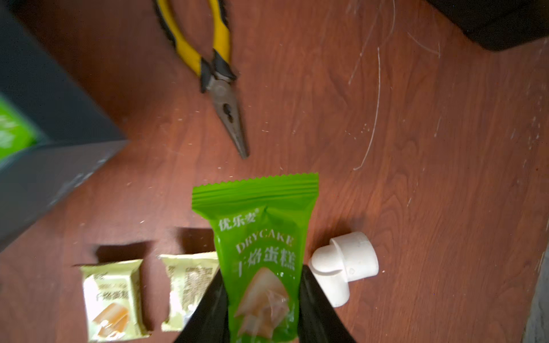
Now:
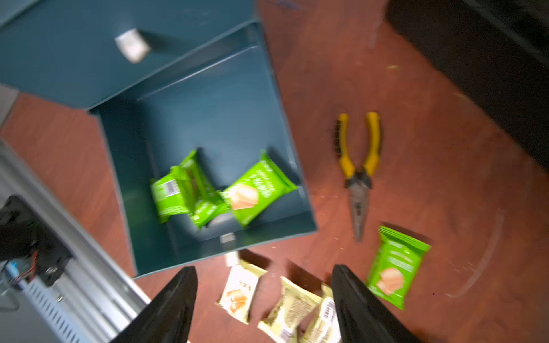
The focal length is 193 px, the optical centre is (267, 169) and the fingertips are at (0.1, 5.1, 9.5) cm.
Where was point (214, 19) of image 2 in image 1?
out of view
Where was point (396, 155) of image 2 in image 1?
[252, 20]
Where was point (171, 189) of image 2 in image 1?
out of view
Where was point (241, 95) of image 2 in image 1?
out of view
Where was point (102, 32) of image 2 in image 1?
out of view
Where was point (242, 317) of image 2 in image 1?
[132, 335]
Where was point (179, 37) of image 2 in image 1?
out of view
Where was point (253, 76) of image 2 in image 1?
out of view
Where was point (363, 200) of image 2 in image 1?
[230, 98]
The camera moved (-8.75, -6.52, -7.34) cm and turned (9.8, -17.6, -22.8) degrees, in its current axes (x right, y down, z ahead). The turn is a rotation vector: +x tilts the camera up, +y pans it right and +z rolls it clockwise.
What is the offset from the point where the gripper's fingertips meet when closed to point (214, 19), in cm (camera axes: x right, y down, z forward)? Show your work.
Same point in image 1: out of view, so can't triangulate
Depth by eye ~ 13.3 cm
Right of the camera ~ -3.7 cm
Down from the camera ~ -9.7 cm
From the fingertips = (right, down, depth) - fingertips = (-3.7, -9.7, 13.3) - (0.1, 5.1, 9.5) = (-3.8, -14.8, 3.8) cm
Would closing now pinch that exact spot? no
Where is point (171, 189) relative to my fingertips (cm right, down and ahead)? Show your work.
Same point in image 1: out of view, so can't triangulate
Depth by eye ~ 21.2 cm
Right of the camera = (x - centre x) * depth / focal length = (171 - 267) * 21.2 / 193 = -10.5 cm
Down from the camera = (y - centre y) * depth / focal length = (189 - 169) * 21.2 / 193 = 2.2 cm
From the fingertips = (right, down, depth) - fingertips = (-10.5, 2.2, 21.2) - (0.1, 5.1, 9.5) = (-10.6, -2.9, 11.7) cm
Would closing now pinch that exact spot? no
